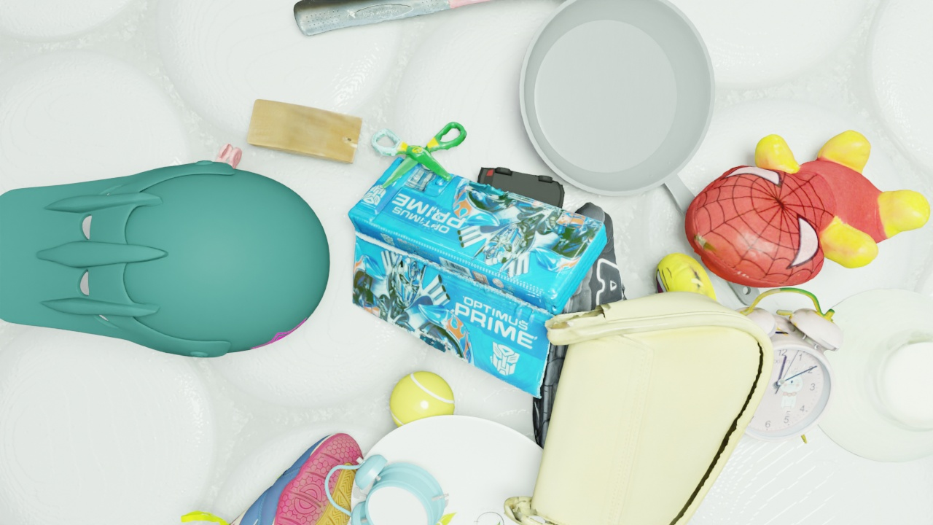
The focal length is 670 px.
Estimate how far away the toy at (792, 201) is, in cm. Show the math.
Endpoints: (685, 212), (929, 212)
Physical span ≈ 22.7 cm
Apparent span = 929 - 685 = 244 px
Distance = focal length × physical span / apparent span = 670 × 22.7 / 244 = 62.3 cm
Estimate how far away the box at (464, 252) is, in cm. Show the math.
Endpoints: (349, 210), (565, 306)
Physical span ≈ 22.1 cm
Apparent span = √((565 - 349)² + (306 - 210)²) = 236 px
Distance = focal length × physical span / apparent span = 670 × 22.1 / 236 = 62.7 cm
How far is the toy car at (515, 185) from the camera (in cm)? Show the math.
Endpoints: (479, 170), (564, 195)
Physical span ≈ 9.1 cm
Apparent span = √((564 - 479)² + (195 - 170)²) = 89 px
Distance = focal length × physical span / apparent span = 670 × 9.1 / 89 = 68.5 cm
